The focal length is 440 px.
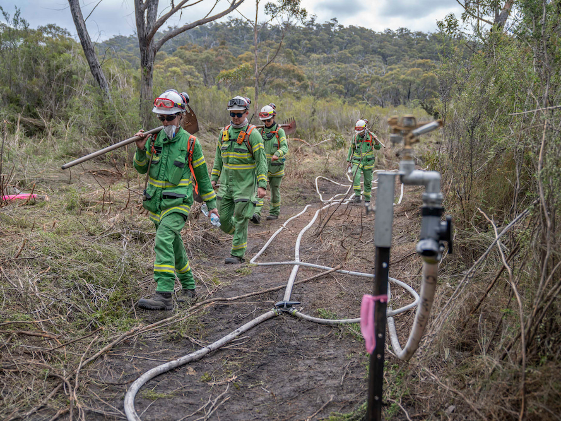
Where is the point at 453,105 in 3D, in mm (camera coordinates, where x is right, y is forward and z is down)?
(2338, 5862, -1416)

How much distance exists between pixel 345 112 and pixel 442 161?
14.0m

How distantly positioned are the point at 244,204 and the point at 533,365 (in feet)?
13.2

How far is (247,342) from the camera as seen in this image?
3.77 meters

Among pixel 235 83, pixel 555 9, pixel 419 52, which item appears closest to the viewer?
pixel 555 9

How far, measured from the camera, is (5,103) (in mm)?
10961

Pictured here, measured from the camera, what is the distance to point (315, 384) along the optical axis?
10.5 ft

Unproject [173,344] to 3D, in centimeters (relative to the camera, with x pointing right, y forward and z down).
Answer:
(-90, 375, 114)

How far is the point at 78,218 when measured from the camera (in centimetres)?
586

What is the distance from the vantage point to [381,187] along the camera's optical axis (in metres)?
1.98

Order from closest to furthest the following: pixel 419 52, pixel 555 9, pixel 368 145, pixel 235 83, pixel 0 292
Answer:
pixel 555 9, pixel 0 292, pixel 368 145, pixel 235 83, pixel 419 52

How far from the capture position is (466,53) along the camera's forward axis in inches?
268

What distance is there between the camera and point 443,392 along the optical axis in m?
2.63

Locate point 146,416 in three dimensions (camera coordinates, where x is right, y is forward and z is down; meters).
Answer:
(-0.86, 2.84, 1.33)

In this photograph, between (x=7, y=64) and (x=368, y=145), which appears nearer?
(x=368, y=145)

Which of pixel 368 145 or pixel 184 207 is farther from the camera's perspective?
pixel 368 145

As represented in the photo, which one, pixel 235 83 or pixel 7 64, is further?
pixel 235 83

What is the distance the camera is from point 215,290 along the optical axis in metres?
4.87

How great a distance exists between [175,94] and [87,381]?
2.61m

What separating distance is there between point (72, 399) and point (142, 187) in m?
5.92

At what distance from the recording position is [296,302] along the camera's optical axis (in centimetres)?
434

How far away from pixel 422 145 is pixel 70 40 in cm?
1275

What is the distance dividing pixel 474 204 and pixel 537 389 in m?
2.99
